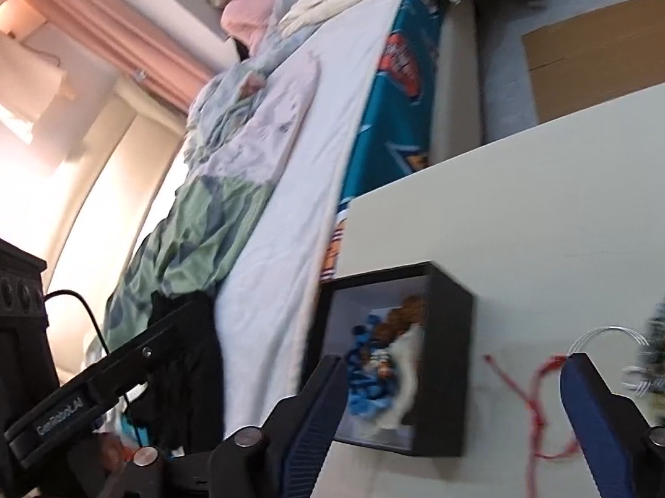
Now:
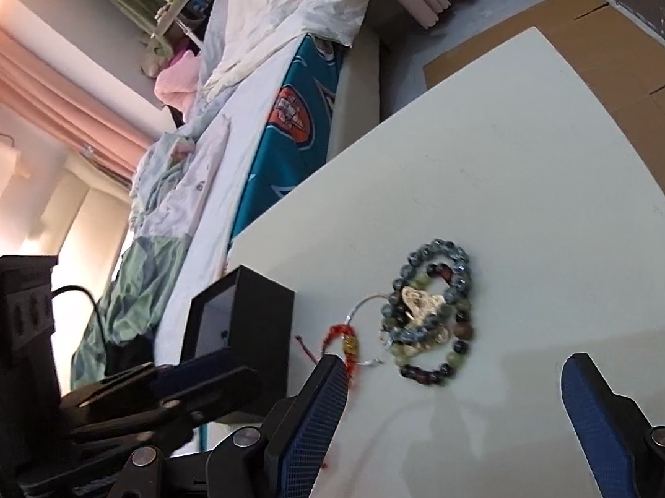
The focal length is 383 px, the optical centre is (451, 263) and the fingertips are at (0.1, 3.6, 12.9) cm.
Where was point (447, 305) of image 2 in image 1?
out of view
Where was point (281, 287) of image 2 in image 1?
[460, 288]
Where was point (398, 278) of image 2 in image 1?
[655, 316]
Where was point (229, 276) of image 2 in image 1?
[407, 268]
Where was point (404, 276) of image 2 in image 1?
[661, 315]
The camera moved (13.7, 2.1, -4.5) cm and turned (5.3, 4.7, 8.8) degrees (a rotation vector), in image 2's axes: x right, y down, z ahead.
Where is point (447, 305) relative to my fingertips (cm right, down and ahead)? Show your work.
Match in image 1: out of view, so can't triangulate
Depth ≈ 20.8 cm
Right of the camera = (x - centre x) × depth / focal length = (447 - 451) × 20.8 / 383 = -0.2 cm
Down from the camera = (y - centre y) × depth / focal length = (305 - 263) × 20.8 / 383 = 2.3 cm
Offset = (right, down, depth) - fingertips = (-0.2, 2.3, 20.8) - (0.1, 3.6, 12.9) = (-0.3, -1.3, 7.9) cm
Between the fingers? no
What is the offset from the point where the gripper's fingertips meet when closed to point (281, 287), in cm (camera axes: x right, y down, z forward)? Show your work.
Match in image 1: (460, 288)
Lens distortion: too large to triangulate
Depth ≈ 30.2 cm
Right of the camera ≈ -14.5 cm
Down from the camera ≈ 2.1 cm
Offset = (right, down, depth) - fingertips = (-14.5, 2.1, 30.2) - (0.1, 3.6, 12.9) = (-14.6, -1.5, 17.3) cm
Between the fingers? no
